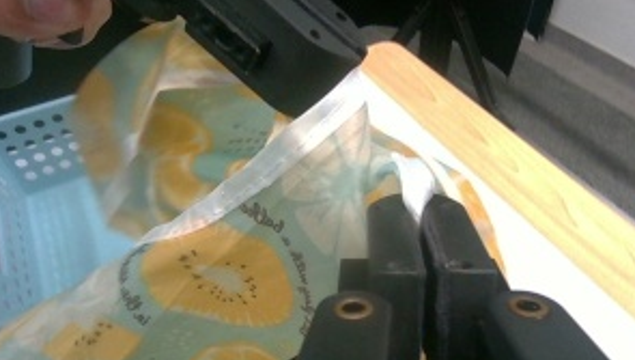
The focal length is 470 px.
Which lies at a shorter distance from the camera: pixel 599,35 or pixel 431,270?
pixel 431,270
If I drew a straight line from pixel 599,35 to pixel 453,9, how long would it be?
0.56 metres
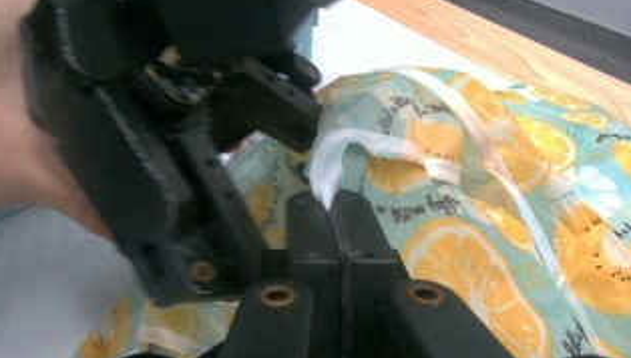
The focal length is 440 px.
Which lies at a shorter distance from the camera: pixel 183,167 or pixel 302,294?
pixel 302,294
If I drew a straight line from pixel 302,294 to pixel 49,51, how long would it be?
0.08 metres
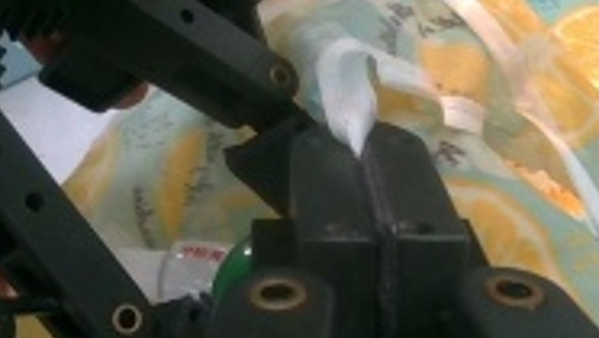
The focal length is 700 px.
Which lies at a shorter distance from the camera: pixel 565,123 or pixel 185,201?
pixel 565,123
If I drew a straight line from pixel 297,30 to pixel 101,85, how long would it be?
0.05 metres
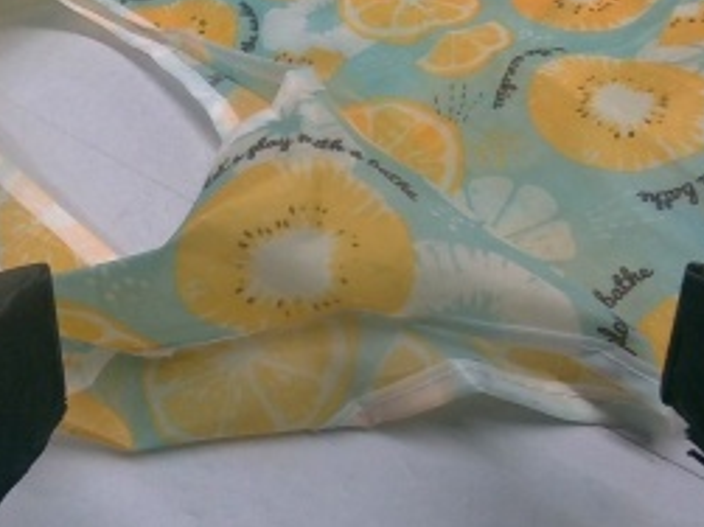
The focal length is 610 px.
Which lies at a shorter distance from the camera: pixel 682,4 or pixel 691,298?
pixel 691,298
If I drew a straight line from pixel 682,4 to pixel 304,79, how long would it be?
0.13 metres
